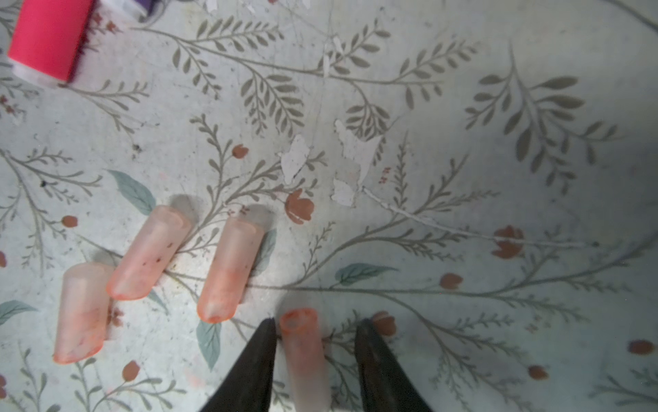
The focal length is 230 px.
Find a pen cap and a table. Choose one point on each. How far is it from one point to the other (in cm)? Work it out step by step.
Pen cap: pixel (302, 353), depth ≈ 8.9 cm
Table: pixel (463, 142), depth ≈ 8.6 cm
Gap across the image ≈ 9.7 cm
Depth gap = 8.9 - 8.6 = 0.3 cm
Straight-line distance = sqrt(gap across the image^2 + depth gap^2) = sqrt(9.7^2 + 0.3^2) = 9.7 cm
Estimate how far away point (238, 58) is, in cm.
9.2
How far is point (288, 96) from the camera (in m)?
0.091
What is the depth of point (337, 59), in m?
0.088
